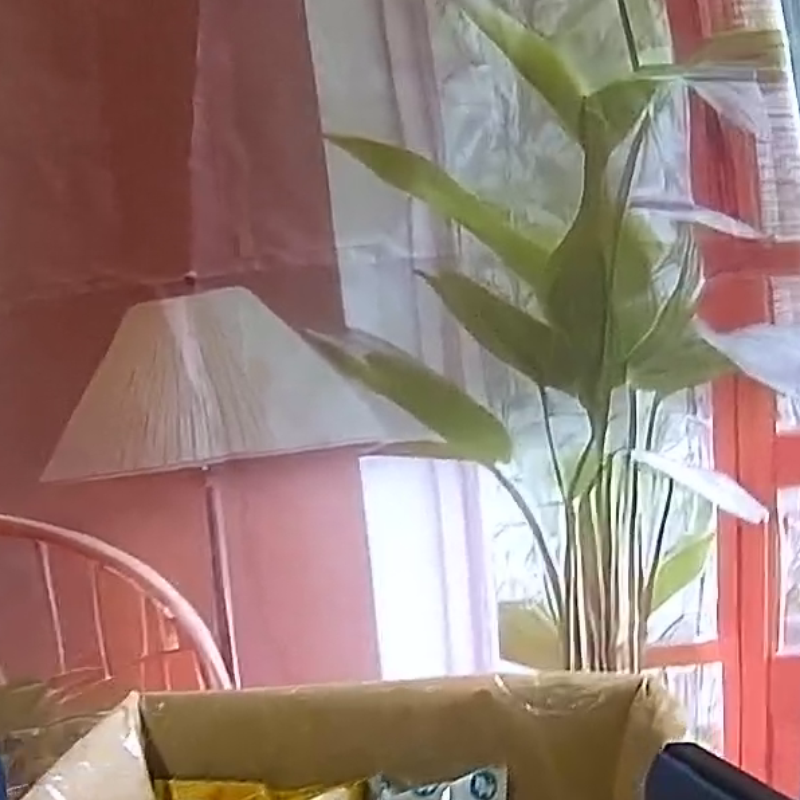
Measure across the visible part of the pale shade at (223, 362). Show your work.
Actual size ≈ 11.8 cm
Edges: (214, 290), (236, 459)
Size in the image = √((236 − 214)² + (459 − 290)²) = 170 px
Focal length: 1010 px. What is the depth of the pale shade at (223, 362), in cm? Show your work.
Distance = focal length × actual size ÷ size in the image = 1010 × 11.8 ÷ 170 = 70.1 cm
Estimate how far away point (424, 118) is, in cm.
66.2
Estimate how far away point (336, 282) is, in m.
0.68
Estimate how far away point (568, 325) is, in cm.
70.5
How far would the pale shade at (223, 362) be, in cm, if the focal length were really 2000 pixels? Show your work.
Distance = focal length × actual size ÷ size in the image = 2000 × 11.8 ÷ 170 = 138.8 cm
